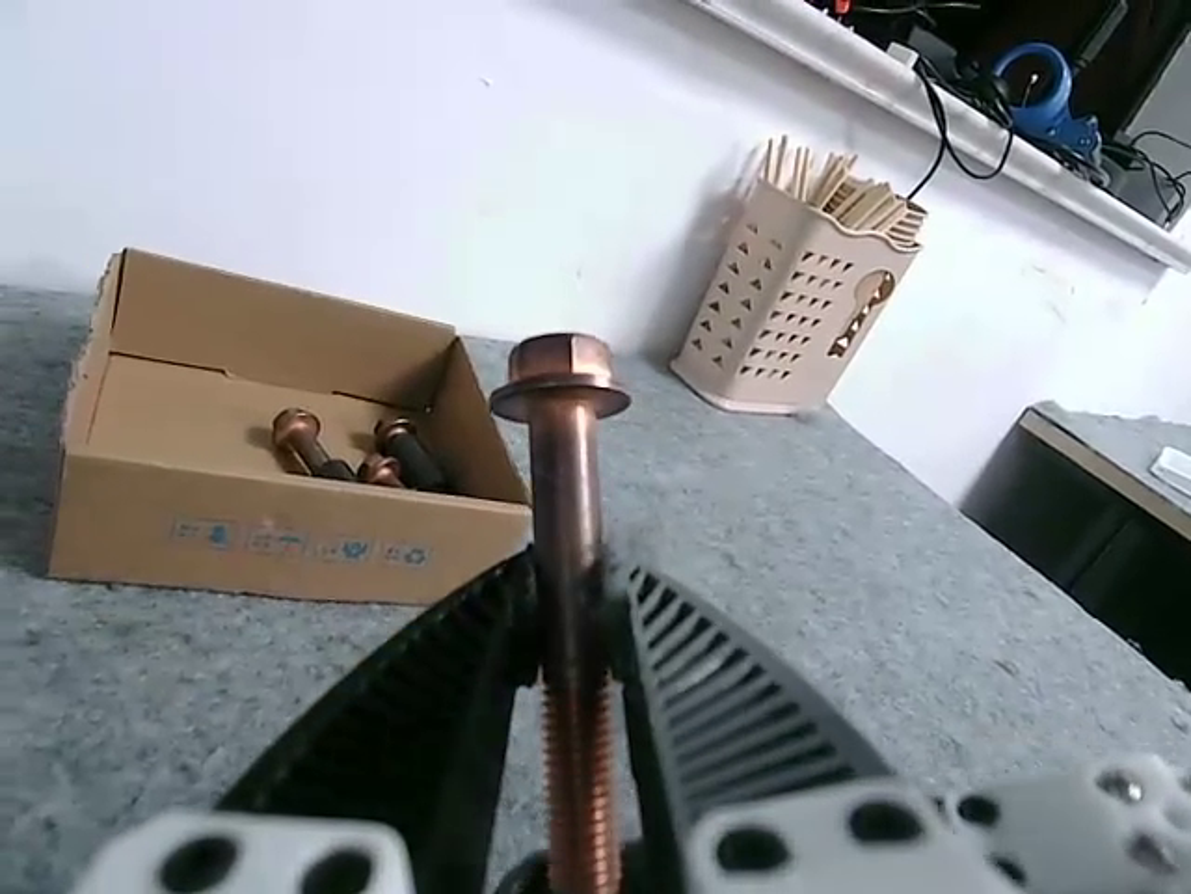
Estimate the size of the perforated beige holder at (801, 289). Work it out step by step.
True size ≈ 15.4 cm
Edges: (746, 411), (834, 220)
Size in pixels = sqrt((834 - 746)^2 + (411 - 220)^2) = 210 px
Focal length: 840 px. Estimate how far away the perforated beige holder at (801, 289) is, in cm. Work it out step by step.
Distance = focal length * true size / size in pixels = 840 * 15.4 / 210 = 61.6 cm
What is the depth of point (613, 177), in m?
0.559
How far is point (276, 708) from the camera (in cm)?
25.9
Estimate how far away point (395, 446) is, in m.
0.380
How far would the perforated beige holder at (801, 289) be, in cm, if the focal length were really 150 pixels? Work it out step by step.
Distance = focal length * true size / size in pixels = 150 * 15.4 / 210 = 11.0 cm
